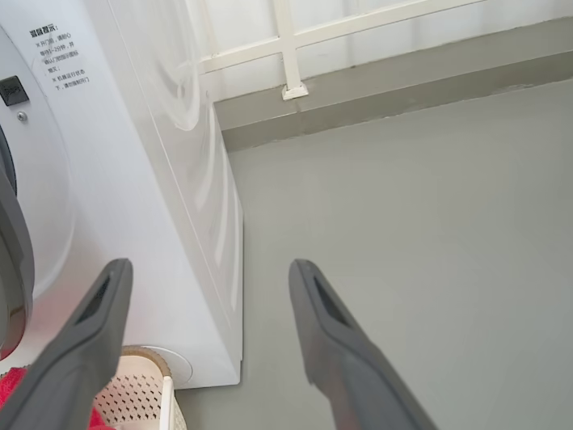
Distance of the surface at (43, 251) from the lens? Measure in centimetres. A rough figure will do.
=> 40 centimetres.
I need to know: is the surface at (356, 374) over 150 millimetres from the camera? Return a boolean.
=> False
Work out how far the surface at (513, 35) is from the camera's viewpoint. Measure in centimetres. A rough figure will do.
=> 121 centimetres.
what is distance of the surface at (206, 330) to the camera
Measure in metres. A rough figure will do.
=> 0.47 metres.
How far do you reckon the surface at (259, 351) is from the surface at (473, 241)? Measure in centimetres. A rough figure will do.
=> 40 centimetres.
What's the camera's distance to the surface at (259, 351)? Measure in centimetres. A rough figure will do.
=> 60 centimetres.
